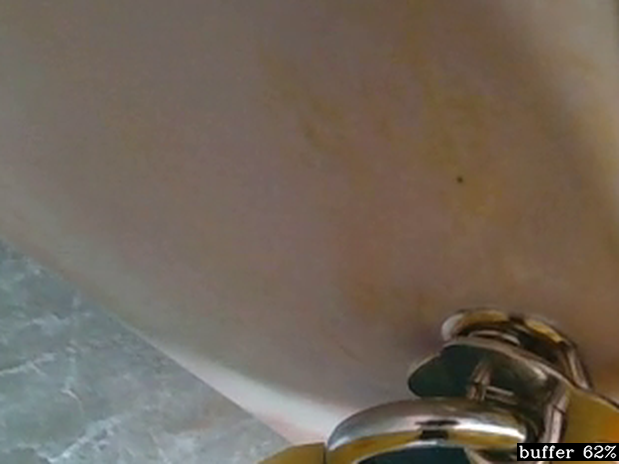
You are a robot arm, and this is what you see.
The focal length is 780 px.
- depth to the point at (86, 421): 16 cm
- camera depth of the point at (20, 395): 15 cm
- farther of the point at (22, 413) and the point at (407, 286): the point at (22, 413)
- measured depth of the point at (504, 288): 8 cm
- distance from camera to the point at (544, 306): 8 cm
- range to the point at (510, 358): 8 cm
